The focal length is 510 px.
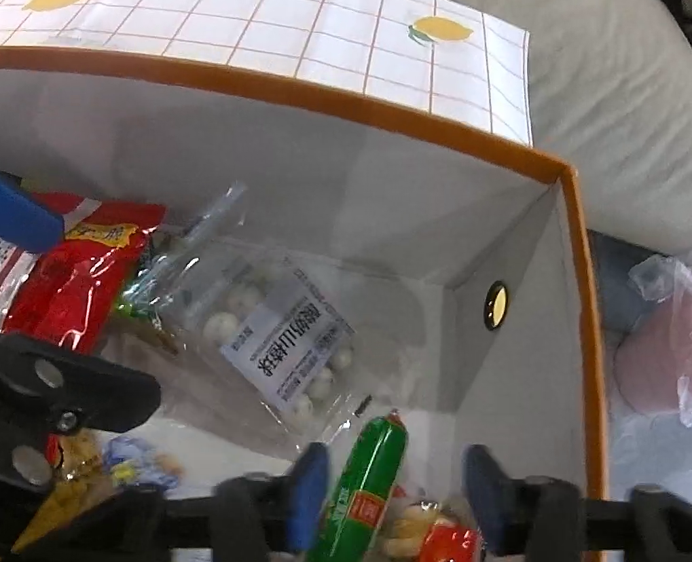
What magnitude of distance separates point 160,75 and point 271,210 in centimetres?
8.7

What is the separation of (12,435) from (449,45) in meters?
0.423

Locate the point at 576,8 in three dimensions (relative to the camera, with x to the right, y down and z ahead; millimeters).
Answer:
(258, -330, 494)

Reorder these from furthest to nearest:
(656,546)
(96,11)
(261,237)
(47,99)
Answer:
(96,11), (261,237), (47,99), (656,546)

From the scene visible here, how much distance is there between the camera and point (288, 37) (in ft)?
1.165

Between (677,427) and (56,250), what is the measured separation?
3.198 feet

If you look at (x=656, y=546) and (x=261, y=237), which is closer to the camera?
(x=656, y=546)

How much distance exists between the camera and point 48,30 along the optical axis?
31.9 centimetres

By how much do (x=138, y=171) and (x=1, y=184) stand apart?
8.7 centimetres

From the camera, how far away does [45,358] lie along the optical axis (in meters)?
0.090

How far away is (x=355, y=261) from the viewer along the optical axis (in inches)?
10.60

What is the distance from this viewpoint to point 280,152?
7.89 inches

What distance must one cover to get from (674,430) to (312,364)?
0.856 metres

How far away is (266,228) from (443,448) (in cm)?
13.9

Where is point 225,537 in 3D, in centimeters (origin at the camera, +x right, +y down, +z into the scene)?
(-2.0, 4.0, 7.1)

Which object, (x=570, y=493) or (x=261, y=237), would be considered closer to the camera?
(x=570, y=493)

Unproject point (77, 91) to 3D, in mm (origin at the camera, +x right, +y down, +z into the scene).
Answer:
(-107, -77, 172)

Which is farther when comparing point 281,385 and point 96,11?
point 96,11

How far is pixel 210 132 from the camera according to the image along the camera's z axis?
192mm

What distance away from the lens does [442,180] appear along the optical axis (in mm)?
203

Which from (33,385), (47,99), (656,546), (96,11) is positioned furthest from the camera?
(96,11)

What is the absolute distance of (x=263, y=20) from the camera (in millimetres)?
361

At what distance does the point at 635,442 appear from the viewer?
737 millimetres
